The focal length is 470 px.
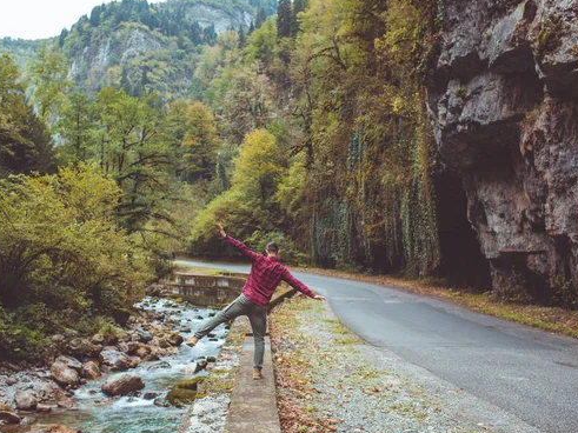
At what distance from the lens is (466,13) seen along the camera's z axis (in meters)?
15.3

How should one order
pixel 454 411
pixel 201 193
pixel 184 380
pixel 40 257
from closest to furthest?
pixel 454 411
pixel 184 380
pixel 40 257
pixel 201 193

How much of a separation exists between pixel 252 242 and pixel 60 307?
2899cm

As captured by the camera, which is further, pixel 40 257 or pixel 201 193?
pixel 201 193

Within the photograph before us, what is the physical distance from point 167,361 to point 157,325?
217 inches

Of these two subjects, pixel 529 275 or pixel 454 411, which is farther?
pixel 529 275

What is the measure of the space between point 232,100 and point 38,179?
4866 cm

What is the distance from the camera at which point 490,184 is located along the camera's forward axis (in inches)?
674

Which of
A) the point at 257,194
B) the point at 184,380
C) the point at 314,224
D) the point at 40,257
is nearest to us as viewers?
the point at 184,380

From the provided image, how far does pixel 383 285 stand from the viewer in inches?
882

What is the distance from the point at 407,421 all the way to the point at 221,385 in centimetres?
241

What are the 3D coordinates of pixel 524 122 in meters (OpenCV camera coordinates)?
(6.88, -2.75, 13.98)

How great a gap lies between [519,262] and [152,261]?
1904cm

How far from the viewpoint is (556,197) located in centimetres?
1282

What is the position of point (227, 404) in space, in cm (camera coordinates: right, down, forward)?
(-72, 220, 546)

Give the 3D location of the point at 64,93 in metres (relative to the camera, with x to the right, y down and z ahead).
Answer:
(-17.13, -9.37, 34.58)

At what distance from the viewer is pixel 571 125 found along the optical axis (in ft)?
40.0

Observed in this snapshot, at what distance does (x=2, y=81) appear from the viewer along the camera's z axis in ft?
77.3

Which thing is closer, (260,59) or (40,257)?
(40,257)

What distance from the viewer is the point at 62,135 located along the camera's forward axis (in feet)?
101

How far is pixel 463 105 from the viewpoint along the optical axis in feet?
52.4

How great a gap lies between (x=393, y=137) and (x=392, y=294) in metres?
9.26

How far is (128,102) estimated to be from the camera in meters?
28.2
